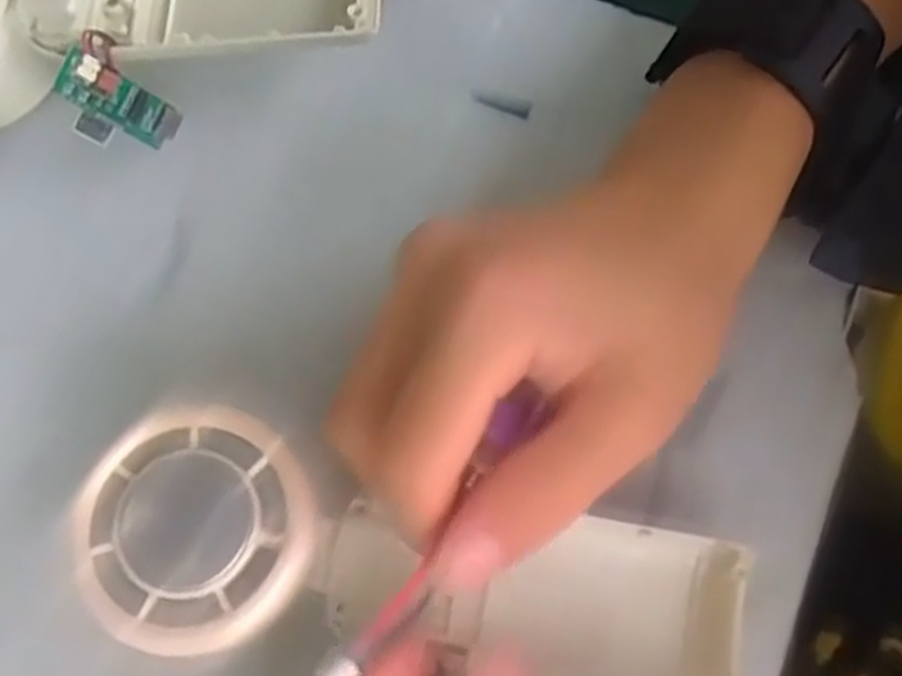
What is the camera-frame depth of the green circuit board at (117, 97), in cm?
28.7
